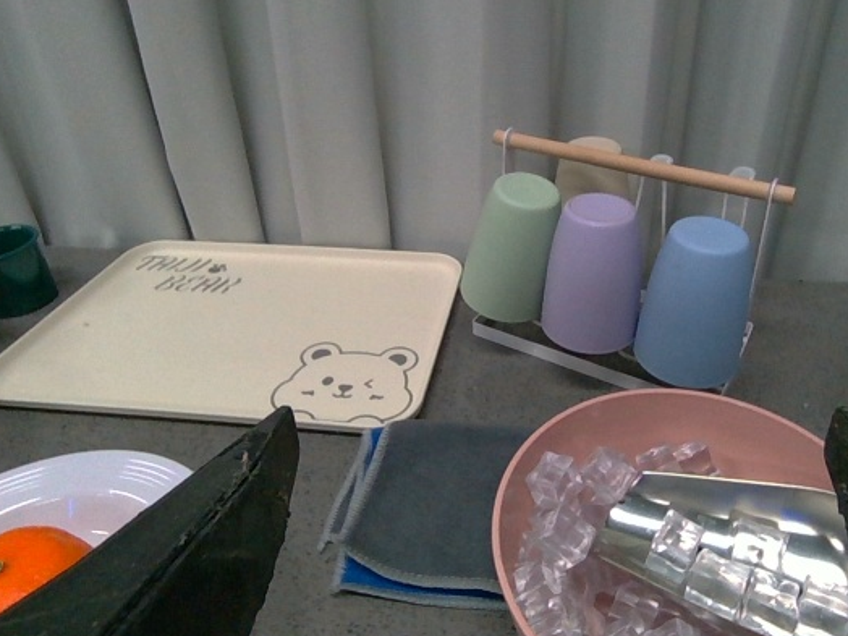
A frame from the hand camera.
Is the list [the metal scoop located at 795,518, the orange located at 18,559] already sorted by image x from largest to smallest, with x growing rightward?
Answer: yes
Where should a robot be, left or right of the pink bowl located at 756,445, to push it away from the side edge of the picture it's nearest?
Answer: right
If I nudge the metal scoop located at 795,518 horizontally to decrease its separation from the gripper, does it move left or right?
Answer: left
